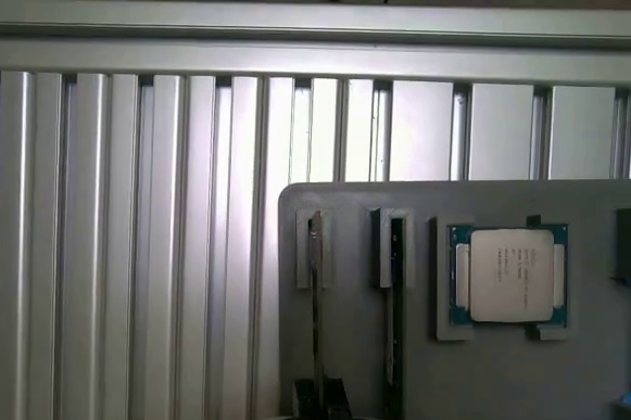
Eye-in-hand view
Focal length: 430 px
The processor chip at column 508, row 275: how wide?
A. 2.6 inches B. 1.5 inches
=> B.
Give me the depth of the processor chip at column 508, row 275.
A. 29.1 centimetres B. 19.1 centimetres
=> B.
